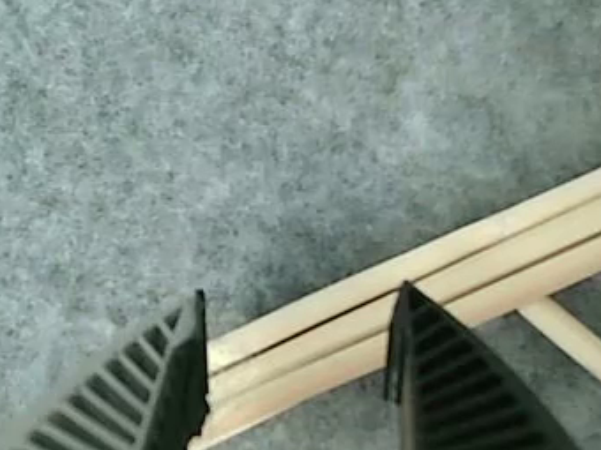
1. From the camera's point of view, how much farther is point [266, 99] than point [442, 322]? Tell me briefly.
It's 4 centimetres deeper.
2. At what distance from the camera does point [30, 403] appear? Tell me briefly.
Roughly 16 centimetres from the viewpoint.
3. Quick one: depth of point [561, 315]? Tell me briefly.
Maybe 15 centimetres.
